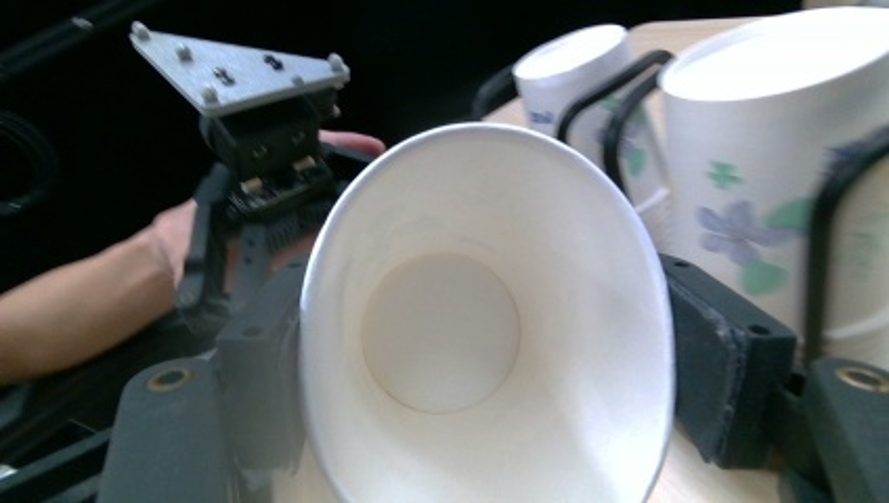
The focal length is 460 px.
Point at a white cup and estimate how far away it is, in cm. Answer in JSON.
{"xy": [485, 344], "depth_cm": 13.3}
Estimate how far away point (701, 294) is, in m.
0.078
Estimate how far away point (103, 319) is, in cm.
36.6
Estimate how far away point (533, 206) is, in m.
0.094
